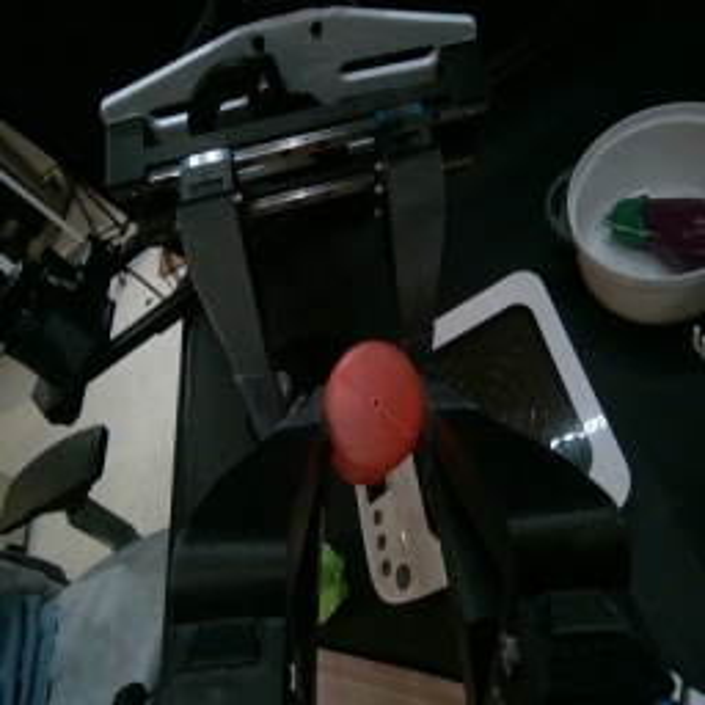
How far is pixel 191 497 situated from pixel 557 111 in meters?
0.431

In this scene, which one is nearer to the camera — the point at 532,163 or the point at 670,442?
the point at 670,442

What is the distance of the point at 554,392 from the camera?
0.278 meters

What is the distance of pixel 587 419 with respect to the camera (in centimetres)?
26.1

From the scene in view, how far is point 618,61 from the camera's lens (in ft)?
1.245

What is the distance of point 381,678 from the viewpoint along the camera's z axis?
0.263 m

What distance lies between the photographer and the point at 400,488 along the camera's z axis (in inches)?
11.79

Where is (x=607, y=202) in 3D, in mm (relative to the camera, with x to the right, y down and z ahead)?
(180, -79, 306)

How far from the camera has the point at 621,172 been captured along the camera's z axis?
0.299 meters

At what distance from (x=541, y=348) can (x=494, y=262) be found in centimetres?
7.9

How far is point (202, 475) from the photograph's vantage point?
413 mm

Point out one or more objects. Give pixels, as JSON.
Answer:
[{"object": "ketchup", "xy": [373, 408]}]

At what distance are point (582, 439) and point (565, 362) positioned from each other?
0.134 ft

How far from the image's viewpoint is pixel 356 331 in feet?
1.282

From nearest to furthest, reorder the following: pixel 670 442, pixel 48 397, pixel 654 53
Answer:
1. pixel 670 442
2. pixel 654 53
3. pixel 48 397

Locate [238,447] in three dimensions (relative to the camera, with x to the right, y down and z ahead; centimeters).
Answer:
(-10.9, 6.8, 40.6)

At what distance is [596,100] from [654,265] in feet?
0.485

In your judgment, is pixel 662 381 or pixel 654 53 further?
pixel 654 53
